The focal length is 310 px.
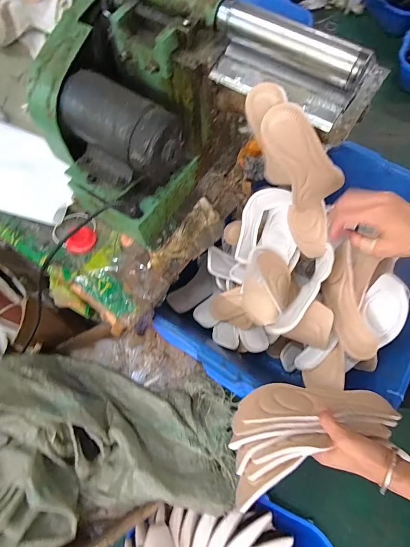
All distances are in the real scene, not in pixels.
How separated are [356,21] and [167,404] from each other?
2372mm

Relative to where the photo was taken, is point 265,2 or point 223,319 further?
point 265,2

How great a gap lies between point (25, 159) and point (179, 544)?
3.032ft

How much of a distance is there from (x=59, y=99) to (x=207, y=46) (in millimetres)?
213

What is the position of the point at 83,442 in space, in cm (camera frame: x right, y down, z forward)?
(-24.0, 33.5, 60.6)

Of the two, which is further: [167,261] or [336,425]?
[167,261]

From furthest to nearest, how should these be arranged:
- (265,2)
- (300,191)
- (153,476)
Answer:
(265,2) → (153,476) → (300,191)

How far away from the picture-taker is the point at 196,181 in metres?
0.556

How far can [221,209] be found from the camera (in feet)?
1.852

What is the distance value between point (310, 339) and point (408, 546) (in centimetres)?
89.3

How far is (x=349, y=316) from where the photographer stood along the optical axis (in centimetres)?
51.6

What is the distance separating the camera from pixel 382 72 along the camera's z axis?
0.358m

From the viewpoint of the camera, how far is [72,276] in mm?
511

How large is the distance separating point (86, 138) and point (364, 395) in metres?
0.553

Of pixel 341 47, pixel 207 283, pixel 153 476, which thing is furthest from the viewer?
pixel 207 283

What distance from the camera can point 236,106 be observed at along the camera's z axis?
43.1 cm

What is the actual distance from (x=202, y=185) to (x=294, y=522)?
86.9 cm

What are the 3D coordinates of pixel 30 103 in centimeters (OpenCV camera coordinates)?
(-24.5, -23.9, 43.0)

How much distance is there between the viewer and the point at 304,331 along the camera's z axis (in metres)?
0.530

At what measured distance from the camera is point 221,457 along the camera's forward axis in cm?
58.8

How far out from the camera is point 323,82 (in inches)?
13.71

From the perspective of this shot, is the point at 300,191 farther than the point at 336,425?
Yes

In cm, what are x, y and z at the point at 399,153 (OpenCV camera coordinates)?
(94.4, -58.1, 148.4)
